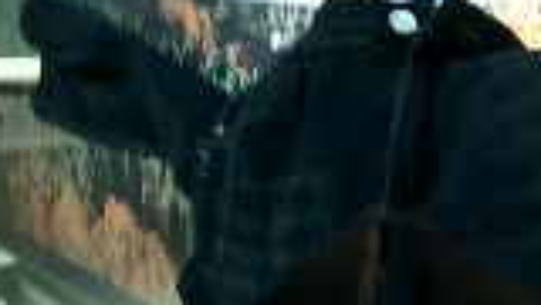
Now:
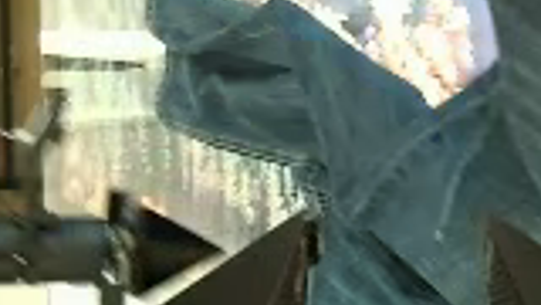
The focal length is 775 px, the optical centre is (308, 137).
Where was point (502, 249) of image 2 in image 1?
on the gripper
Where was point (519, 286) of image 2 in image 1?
on the gripper
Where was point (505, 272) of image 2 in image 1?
on the gripper
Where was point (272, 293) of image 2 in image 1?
on the gripper
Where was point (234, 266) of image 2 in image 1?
on the gripper
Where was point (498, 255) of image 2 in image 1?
on the gripper
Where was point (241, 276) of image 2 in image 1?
on the gripper
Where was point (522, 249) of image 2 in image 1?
on the gripper
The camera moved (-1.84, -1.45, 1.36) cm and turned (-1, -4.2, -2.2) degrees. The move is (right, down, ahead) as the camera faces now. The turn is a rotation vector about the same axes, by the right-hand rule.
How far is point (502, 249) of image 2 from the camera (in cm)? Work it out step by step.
Match in image 1: it moves with the camera, so can't triangulate
Estimated depth: about 14.7 cm
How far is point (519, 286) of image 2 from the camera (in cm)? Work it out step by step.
Match in image 1: it moves with the camera, so can't triangulate
Estimated depth: about 13.5 cm
